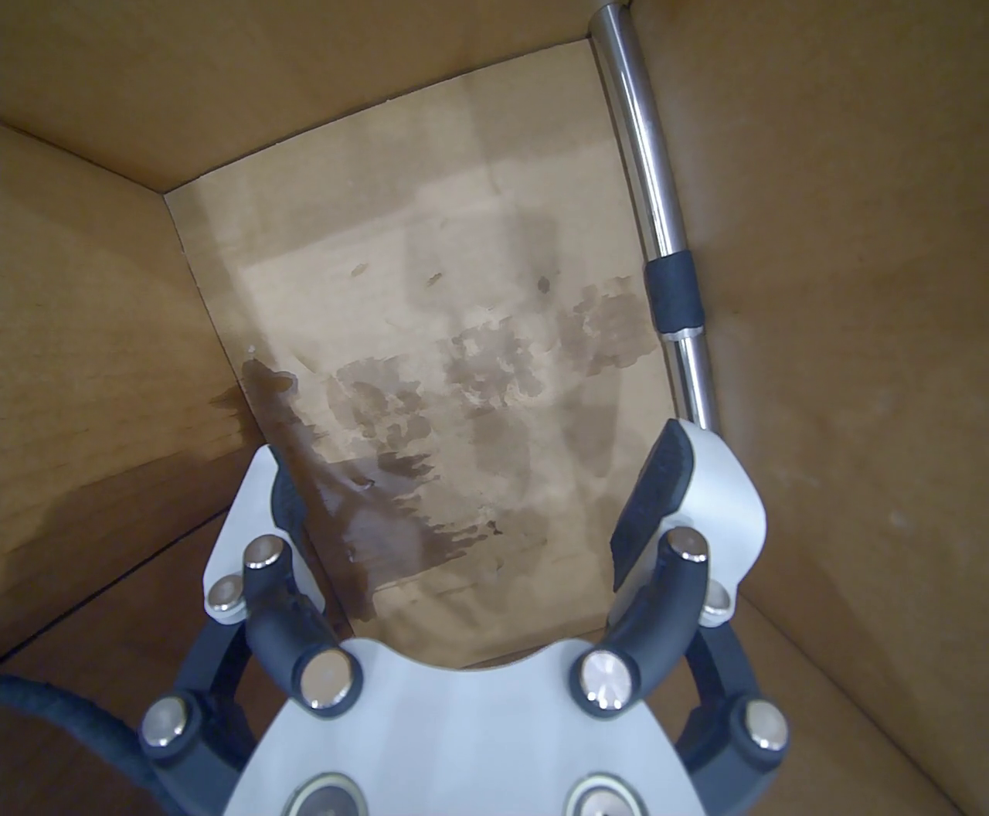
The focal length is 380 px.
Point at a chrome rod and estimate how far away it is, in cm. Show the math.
Pixel: (647, 178)
Opposite edges: (638, 223), (681, 213)
Size in pixels = sqrt((681 - 638)^2 + (223 - 213)^2) = 44 px
Physical size: about 1.8 cm
Depth = focal length * physical size / size in pixels = 380 * 1.8 / 44 = 15.5 cm
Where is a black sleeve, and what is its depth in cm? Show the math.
Pixel: (677, 294)
Opposite edges: (665, 256), (681, 331)
Size in pixels = sqrt((681 - 665)^2 + (331 - 256)^2) = 77 px
Physical size: about 3.4 cm
Depth = focal length * physical size / size in pixels = 380 * 3.4 / 77 = 16.8 cm
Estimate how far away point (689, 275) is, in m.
0.160
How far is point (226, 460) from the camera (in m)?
0.164
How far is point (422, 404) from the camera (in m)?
0.185
